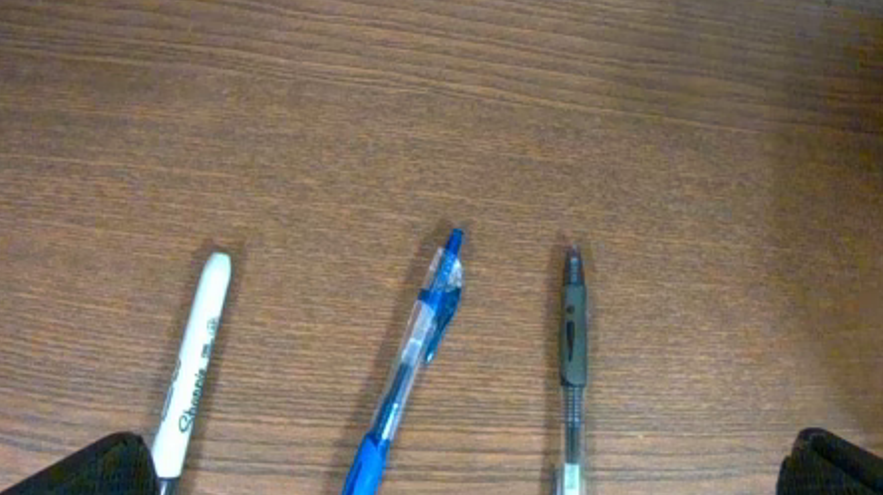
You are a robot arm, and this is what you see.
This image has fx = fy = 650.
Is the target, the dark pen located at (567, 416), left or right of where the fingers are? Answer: Should be right.
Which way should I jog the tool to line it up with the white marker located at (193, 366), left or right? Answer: Left, that's it.
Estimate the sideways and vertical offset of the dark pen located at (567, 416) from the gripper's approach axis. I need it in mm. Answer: Aligning the claw with the dark pen located at (567, 416) in the end effector's frame takes 36 mm right and 108 mm down.
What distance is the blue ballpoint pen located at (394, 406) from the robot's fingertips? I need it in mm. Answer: 165 mm, roughly.
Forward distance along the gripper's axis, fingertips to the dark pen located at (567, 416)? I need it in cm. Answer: Something like 13.3 cm.
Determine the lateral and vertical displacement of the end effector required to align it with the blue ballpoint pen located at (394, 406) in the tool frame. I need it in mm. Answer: The gripper should go 33 mm left and 99 mm down.
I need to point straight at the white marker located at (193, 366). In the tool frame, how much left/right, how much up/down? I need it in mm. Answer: Aligning the claw with the white marker located at (193, 366) in the tool frame takes 109 mm left and 81 mm down.
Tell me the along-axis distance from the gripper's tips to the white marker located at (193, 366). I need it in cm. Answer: Roughly 12.9 cm ahead of the tips.
